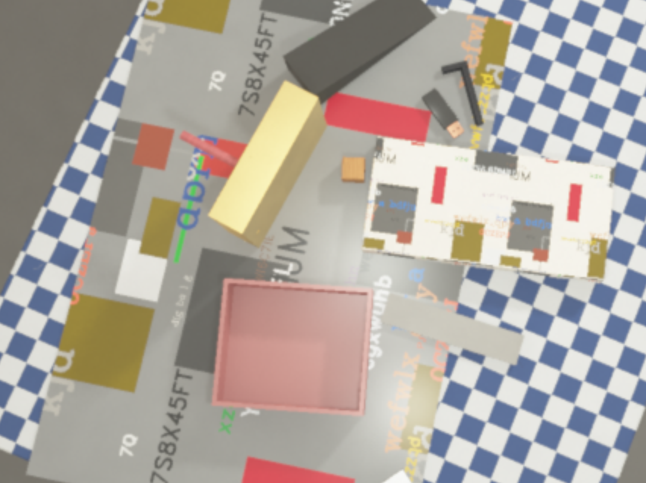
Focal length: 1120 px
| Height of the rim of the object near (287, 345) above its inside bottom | 3.6 centimetres |
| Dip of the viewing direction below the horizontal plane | 82 degrees |
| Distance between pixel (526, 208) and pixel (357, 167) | 16.1 centimetres |
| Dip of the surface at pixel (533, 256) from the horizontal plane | 0 degrees |
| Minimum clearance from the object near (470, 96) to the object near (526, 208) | 2.7 centimetres |
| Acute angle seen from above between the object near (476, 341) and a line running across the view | 18 degrees |
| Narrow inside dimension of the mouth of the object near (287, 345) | 10.4 centimetres |
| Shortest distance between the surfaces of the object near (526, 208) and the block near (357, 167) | 0.7 centimetres |
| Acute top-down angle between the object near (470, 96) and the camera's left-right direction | 76 degrees |
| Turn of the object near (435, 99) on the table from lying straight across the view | 55 degrees |
